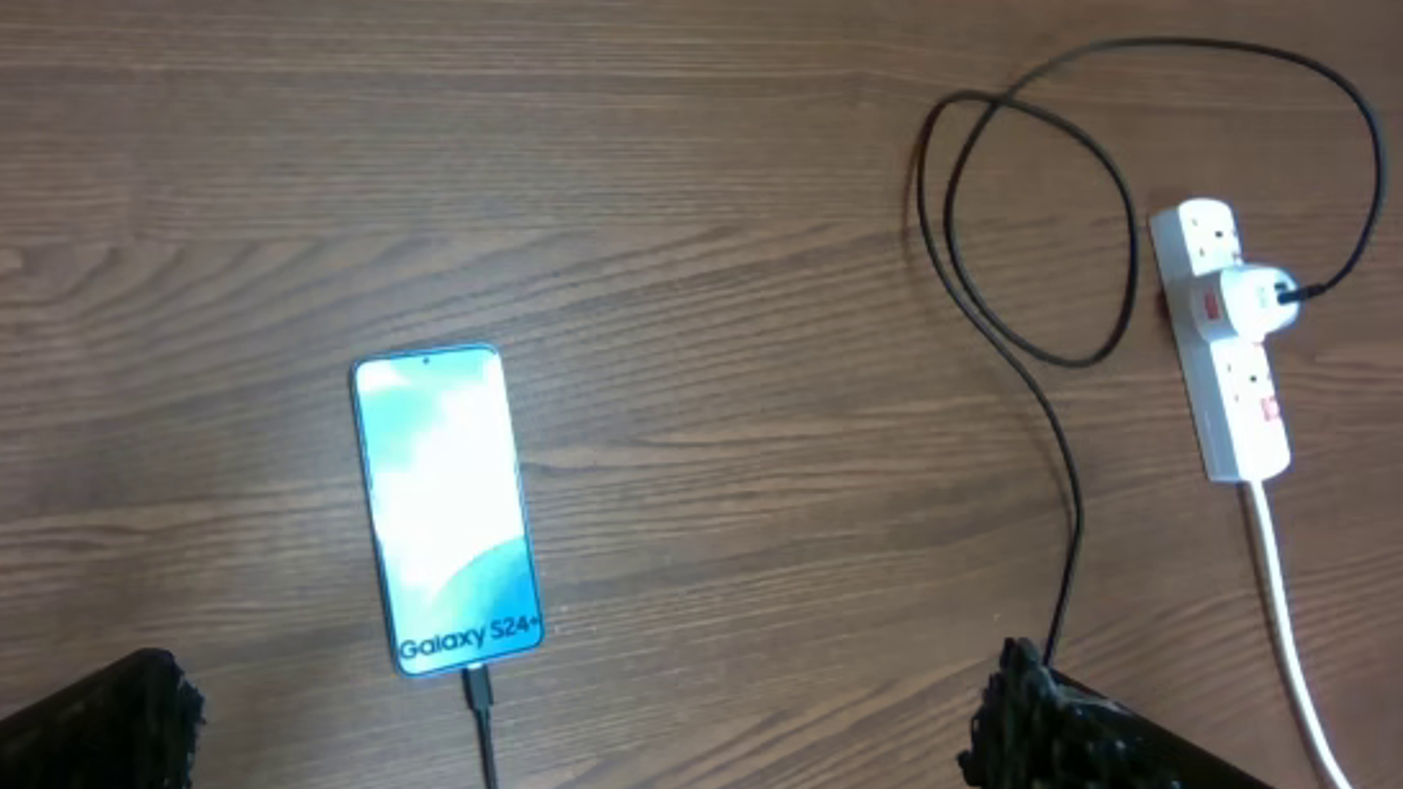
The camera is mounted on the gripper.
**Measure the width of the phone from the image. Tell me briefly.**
The phone is roughly 76 mm across.

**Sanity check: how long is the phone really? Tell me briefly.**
The longest side of the phone is approximately 157 mm.

